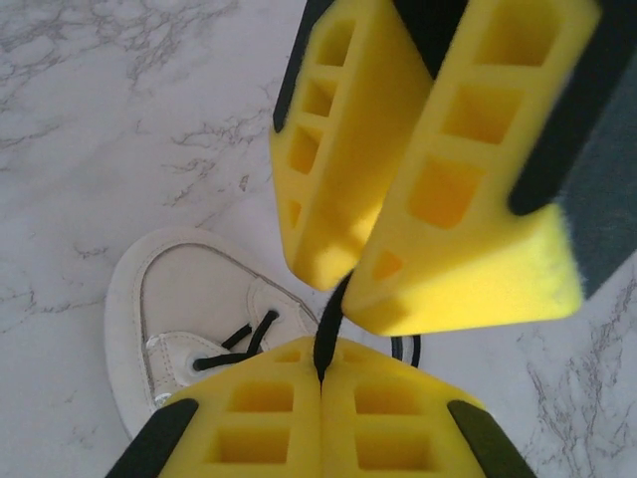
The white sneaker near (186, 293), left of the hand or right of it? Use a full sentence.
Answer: To grasp the white sneaker, the jaws have to slide left.
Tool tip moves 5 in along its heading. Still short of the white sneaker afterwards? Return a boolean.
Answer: false
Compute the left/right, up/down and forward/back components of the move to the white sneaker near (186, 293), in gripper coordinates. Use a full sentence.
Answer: The TCP reaches the white sneaker near (186, 293) after a tool-frame translation of 2.3 in left, 1.2 in down and 2.6 in forward.
